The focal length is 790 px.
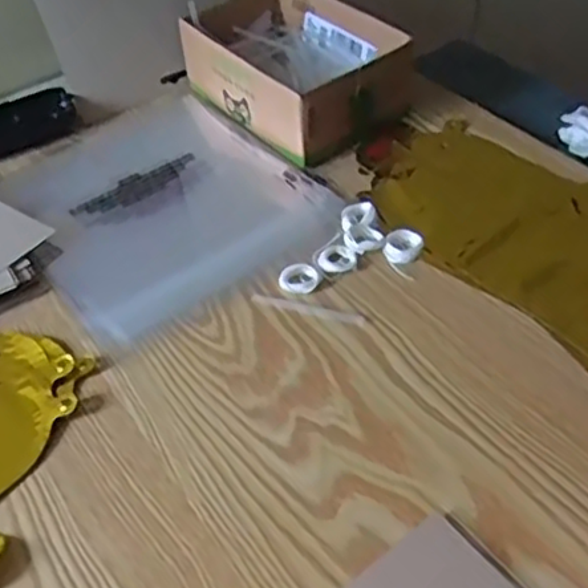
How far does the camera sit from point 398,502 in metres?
0.437

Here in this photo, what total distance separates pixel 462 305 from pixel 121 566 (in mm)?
273

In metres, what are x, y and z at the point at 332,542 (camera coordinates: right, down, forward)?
(0.020, 0.132, 0.424)

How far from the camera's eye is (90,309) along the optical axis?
0.558 meters

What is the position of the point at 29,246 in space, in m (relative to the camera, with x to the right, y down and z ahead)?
(-0.200, -0.036, 0.594)

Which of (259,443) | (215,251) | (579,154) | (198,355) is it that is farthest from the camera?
(579,154)

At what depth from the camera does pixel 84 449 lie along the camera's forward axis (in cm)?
47.5

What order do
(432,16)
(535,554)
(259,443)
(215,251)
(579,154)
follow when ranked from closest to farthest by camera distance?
(535,554) → (259,443) → (215,251) → (579,154) → (432,16)

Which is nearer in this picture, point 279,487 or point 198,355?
point 279,487

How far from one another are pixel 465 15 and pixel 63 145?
70.7cm

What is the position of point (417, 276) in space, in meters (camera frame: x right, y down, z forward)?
(0.087, -0.012, 0.559)

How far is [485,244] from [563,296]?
6.6 cm

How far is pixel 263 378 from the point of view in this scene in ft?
1.650

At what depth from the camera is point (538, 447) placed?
0.454 metres

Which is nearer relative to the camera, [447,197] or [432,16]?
[447,197]

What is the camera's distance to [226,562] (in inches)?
16.53

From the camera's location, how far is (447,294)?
1.788 feet

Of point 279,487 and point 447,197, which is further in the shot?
point 447,197

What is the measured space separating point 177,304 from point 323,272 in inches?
4.17

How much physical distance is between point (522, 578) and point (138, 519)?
20.4 centimetres

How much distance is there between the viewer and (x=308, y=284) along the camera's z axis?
0.557 m

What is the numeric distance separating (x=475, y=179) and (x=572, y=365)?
0.193 metres

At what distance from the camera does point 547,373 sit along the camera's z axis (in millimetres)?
492
